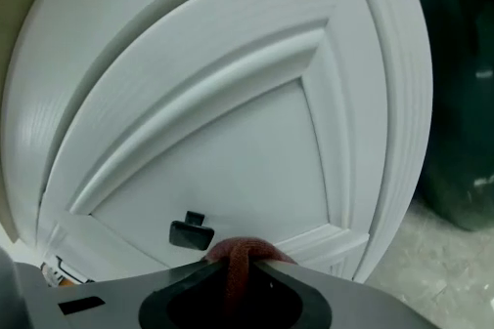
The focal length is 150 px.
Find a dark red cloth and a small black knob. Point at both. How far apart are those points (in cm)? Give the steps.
Dark red cloth: at (230, 313), depth ≈ 8.2 cm
Small black knob: at (190, 230), depth ≈ 10.5 cm
Offset in the image plane ≈ 6.1 cm
Depth offset = 10.5 - 8.2 = 2.3 cm
Distance = √(offset in the image plane² + depth offset²) = √(6.1² + 2.3²) = 6.5 cm
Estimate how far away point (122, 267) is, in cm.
16.0
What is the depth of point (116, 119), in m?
0.057
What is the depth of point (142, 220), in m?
0.103
